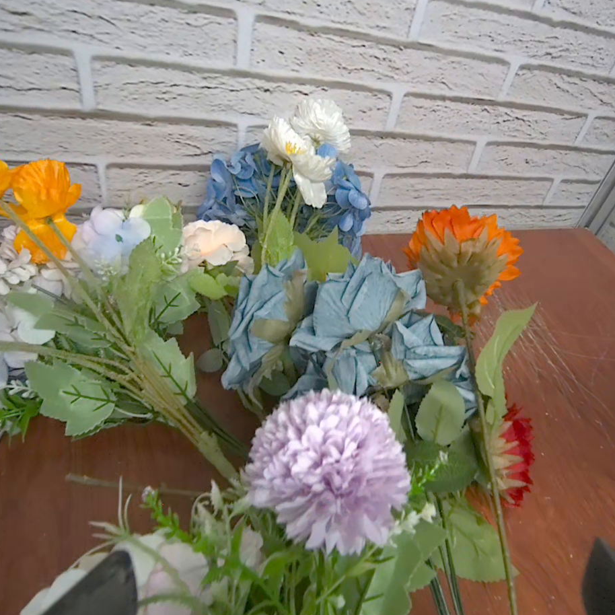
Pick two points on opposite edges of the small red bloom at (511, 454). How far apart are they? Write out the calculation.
True size ≈ 7.8 cm
Edges: (509, 405), (514, 506)
Size in pixels = √((514 − 509)² + (506 − 405)²) = 101 px
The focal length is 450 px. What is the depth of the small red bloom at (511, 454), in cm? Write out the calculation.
Distance from the camera = focal length × true size ÷ size in pixels = 450 × 7.8 ÷ 101 = 34.8 cm
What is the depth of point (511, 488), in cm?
34.0
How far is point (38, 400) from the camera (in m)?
0.297
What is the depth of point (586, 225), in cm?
77.0
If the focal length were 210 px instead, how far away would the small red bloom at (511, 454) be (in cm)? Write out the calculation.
Distance from the camera = focal length × true size ÷ size in pixels = 210 × 7.8 ÷ 101 = 16.2 cm
